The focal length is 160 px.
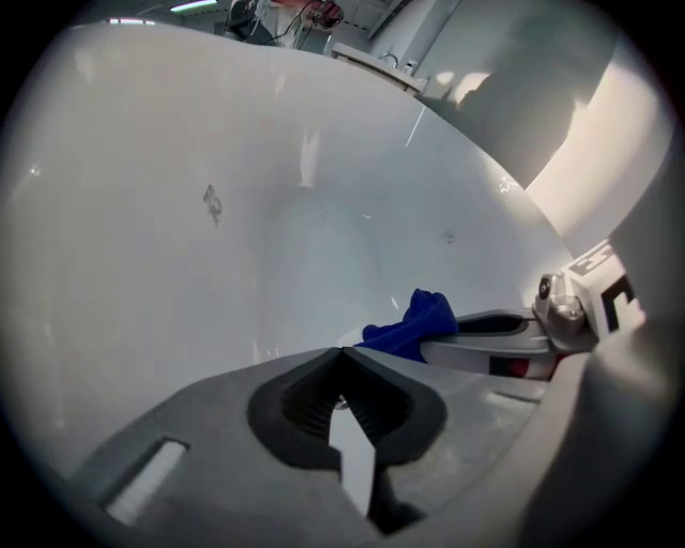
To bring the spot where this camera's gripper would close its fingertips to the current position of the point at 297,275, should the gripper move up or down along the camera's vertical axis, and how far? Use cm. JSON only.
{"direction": "up", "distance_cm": 4.2}

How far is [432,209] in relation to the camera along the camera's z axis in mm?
415

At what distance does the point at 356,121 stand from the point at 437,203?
0.45 meters

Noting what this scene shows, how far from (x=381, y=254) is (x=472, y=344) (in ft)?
1.51

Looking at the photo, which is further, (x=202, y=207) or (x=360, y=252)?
(x=360, y=252)

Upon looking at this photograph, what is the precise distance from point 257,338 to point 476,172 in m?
0.66

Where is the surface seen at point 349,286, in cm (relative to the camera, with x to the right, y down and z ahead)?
(2.0, 4.2, 44.3)

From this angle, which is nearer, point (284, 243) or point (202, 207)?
point (202, 207)

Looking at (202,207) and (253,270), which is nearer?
(202,207)

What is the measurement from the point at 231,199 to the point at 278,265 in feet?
0.64

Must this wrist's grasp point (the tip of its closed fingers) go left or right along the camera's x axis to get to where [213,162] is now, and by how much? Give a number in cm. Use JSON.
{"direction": "left", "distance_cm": 22.1}

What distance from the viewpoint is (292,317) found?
0.35m

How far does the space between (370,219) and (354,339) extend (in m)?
0.44

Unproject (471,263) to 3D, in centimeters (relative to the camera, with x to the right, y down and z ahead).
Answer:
(30.0, -1.7, 31.6)

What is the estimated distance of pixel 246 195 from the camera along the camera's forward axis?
348 millimetres

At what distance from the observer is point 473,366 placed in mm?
82

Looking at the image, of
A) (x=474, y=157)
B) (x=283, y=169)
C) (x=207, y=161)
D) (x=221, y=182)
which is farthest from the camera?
(x=283, y=169)

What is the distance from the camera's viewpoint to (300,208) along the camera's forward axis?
0.57 metres

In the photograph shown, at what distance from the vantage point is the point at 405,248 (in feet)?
1.55

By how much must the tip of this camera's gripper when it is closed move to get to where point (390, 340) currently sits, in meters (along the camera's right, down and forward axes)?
(0.034, 0.008, 0.022)

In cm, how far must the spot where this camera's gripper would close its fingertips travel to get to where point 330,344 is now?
25.9

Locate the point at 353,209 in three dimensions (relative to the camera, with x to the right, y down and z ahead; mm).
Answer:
(48, -255, 639)

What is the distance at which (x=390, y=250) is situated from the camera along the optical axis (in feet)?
1.68

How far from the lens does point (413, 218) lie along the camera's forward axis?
0.46 m

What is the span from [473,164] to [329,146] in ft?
1.64

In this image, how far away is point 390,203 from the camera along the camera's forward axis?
54.5 centimetres

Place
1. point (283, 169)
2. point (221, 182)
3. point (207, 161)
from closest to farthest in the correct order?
point (207, 161) < point (221, 182) < point (283, 169)
